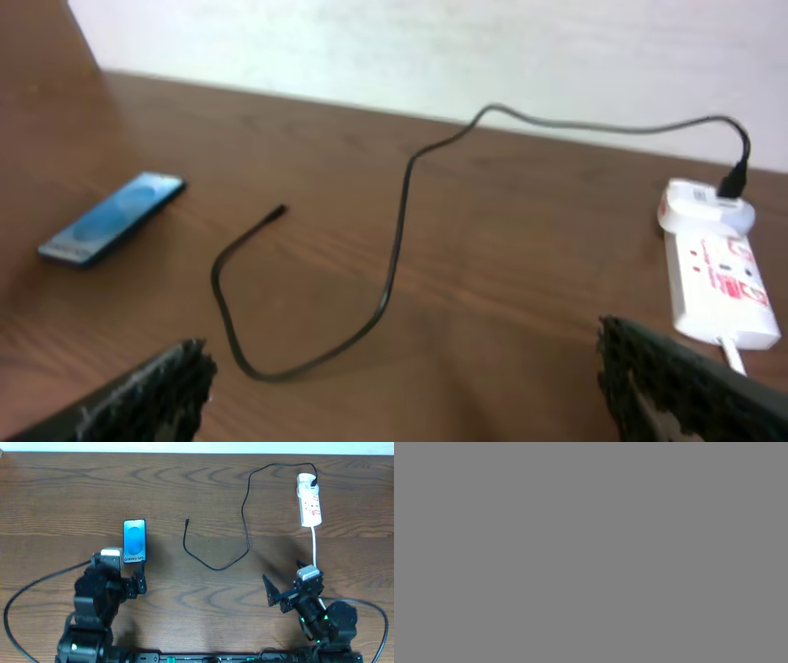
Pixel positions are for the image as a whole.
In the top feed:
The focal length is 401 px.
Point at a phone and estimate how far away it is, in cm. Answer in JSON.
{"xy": [115, 217], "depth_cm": 45.9}
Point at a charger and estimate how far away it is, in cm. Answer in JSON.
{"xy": [398, 234], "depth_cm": 42.9}
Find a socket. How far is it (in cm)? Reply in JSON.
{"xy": [720, 270], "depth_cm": 33.8}
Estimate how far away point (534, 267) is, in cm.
38.6
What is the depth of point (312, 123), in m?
0.646
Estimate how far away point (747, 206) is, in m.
0.353
